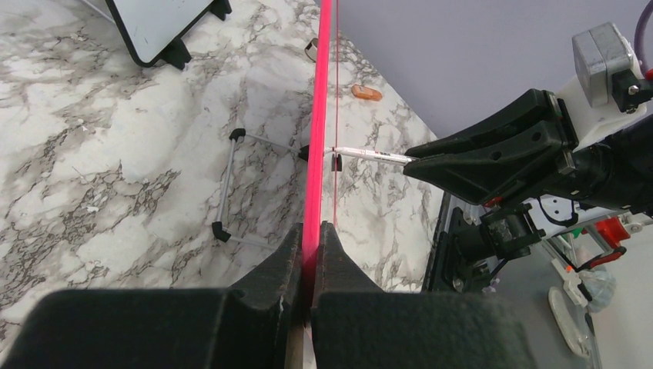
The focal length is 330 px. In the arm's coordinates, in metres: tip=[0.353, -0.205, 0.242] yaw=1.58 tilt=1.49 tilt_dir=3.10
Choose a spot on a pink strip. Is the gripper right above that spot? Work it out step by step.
Pink strip: at (316, 149)
Where the gripper would land: (178, 325)
Gap right in the picture ≈ -0.019 m (measured in the arm's xy plane; from this camera angle, the point appears right of the landing spot)
Gap up in the picture ≈ 0.016 m
Picture right, in the arm's axes = (cos(yaw), sin(yaw)) = (cos(1.58), sin(1.58)) = (-0.009, 1.000)
Picture up, in the arm's axes = (-sin(yaw), cos(yaw)) = (-1.000, -0.009)
Move = gap right × picture right + gap up × picture up = -0.019 × (-0.009, 1.000) + 0.016 × (-1.000, -0.009) = (-0.016, -0.019) m
Goal = tip + move = (0.353, -0.205) + (-0.016, -0.019) = (0.337, -0.224) m
Length of the move = √((-0.016)² + (-0.019)²) = 0.025 m
Lined up (within 0.02 m)? 0.025 ≥ 0.02, so no
